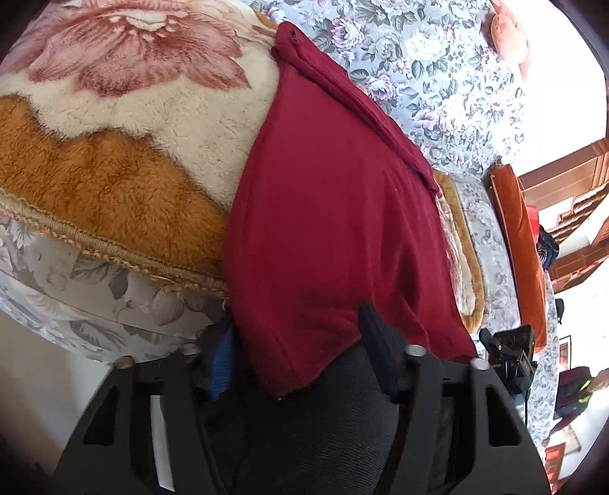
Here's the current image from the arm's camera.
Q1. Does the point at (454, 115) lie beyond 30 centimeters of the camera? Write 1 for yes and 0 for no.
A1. 1

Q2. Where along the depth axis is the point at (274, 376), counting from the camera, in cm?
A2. 9.6

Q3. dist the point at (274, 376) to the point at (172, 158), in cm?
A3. 11.8

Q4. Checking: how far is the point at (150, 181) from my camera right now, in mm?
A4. 92

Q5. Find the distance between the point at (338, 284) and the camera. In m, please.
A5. 0.142

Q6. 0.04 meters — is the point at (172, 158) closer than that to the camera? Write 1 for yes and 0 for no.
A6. 0

